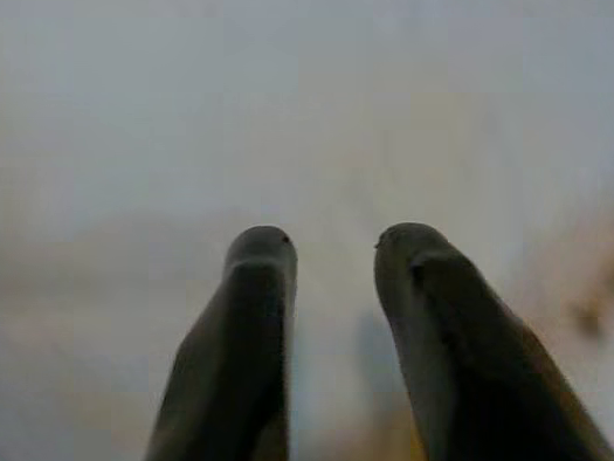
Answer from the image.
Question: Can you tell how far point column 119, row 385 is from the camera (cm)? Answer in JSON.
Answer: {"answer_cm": 13.9}

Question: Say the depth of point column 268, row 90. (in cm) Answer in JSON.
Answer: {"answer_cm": 17.6}

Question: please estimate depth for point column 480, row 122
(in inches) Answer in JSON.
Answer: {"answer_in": 7.5}

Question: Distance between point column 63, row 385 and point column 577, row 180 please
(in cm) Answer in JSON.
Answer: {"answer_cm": 19.6}

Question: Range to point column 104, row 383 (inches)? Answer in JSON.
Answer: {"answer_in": 5.5}

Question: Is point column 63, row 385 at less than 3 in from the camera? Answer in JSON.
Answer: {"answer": false}

